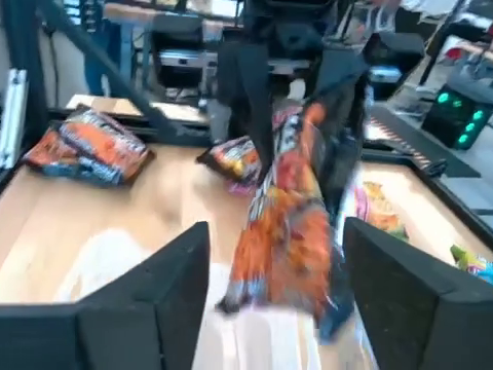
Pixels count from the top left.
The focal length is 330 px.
Q1. sideways offset the packet at (289, 222) vs gripper
A1. Roughly 1.0 cm right for the packet at (289, 222).

Q2. If we only count the gripper's forward direction, how far is the packet at (289, 222) from the fingertips?
A2. 2.9 cm along the approach axis.

